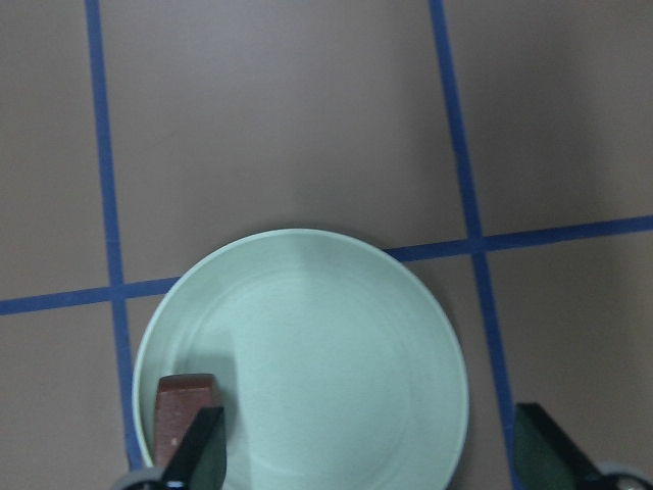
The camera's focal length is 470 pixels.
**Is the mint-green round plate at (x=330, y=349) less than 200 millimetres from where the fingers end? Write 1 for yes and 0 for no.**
1

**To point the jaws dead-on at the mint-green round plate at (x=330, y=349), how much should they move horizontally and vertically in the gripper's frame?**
left: 12 millimetres; down: 24 millimetres

